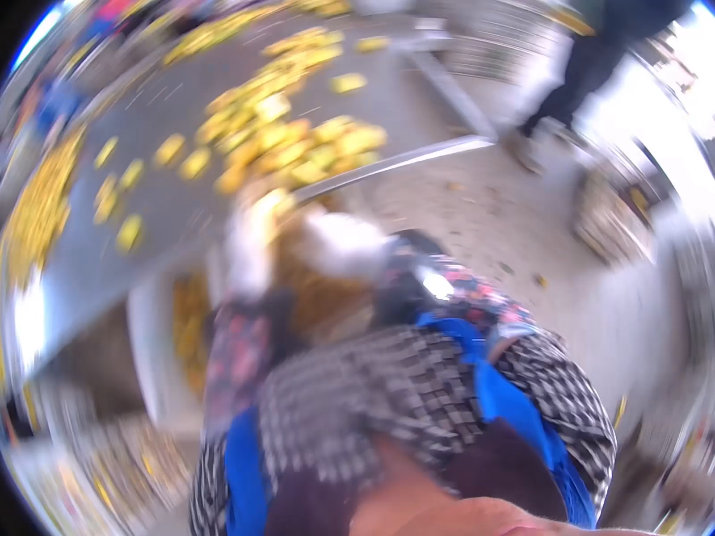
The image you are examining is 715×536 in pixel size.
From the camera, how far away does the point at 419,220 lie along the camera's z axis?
0.95 m

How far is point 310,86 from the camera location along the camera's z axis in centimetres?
60.9

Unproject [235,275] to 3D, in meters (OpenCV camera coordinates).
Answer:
(-0.153, 0.008, 0.321)

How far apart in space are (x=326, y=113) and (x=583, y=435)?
758 mm

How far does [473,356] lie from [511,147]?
3.569 ft

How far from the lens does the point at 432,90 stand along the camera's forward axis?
23.17 inches

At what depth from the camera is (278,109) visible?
541mm

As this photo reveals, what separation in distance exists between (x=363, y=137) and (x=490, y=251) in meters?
0.66

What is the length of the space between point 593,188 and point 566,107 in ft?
1.34

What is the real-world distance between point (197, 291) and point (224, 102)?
1.991ft

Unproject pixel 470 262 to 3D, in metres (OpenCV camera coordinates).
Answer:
(0.402, -0.021, 0.920)

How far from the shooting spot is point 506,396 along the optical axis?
0.611 feet

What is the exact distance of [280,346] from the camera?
0.36 metres

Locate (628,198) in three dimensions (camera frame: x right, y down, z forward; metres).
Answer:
(1.157, -0.317, 0.714)

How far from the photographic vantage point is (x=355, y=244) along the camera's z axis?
13.45 inches

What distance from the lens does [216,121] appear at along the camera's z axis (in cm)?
53.9

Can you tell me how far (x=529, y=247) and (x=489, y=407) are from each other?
94.8 cm

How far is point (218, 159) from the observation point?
1.709 feet
